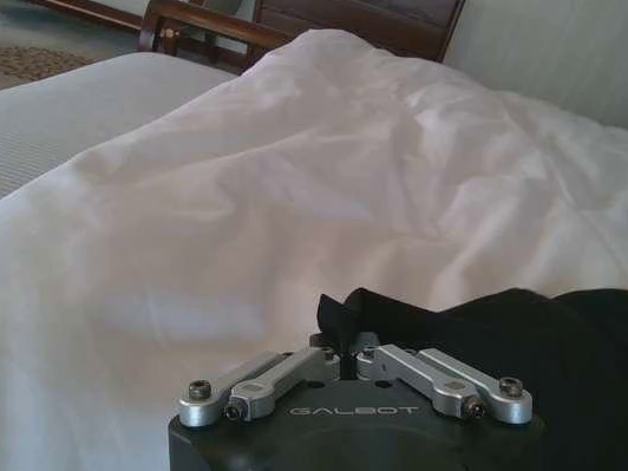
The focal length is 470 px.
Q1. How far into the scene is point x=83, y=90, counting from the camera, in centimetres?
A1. 93.9

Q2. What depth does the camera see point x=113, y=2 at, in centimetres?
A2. 250.9

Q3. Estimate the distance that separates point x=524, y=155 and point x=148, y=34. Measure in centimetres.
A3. 116.8

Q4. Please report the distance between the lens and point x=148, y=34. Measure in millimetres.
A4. 1379

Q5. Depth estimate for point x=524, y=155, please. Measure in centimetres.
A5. 68.2

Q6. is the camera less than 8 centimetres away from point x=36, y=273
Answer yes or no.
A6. no

